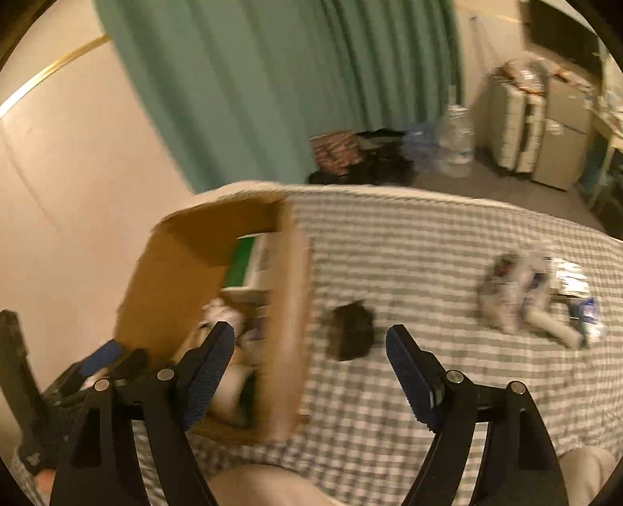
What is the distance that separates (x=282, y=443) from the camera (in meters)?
0.235

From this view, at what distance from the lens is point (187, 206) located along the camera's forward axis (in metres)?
0.590

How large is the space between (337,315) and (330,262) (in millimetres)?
102

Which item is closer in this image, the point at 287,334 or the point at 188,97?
the point at 287,334

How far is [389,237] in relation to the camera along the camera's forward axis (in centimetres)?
37.8

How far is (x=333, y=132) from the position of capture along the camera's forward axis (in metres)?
1.477

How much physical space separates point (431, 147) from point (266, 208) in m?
1.349

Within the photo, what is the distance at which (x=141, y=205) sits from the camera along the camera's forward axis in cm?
46.7

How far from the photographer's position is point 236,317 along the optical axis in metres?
0.333

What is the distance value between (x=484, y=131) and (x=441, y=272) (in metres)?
1.760

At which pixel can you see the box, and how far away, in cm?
(291, 312), 24.6 cm

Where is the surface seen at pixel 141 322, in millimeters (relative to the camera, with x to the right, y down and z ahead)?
(-238, 95, 271)

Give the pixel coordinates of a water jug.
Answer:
[455,142]

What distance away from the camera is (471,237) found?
332 millimetres

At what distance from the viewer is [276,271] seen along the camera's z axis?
0.726 feet

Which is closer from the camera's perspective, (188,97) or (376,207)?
(376,207)

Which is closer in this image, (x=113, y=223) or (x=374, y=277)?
(x=374, y=277)

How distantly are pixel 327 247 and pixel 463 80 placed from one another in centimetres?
173.9

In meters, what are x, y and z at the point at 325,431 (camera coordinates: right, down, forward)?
(0.017, 0.215, 0.237)
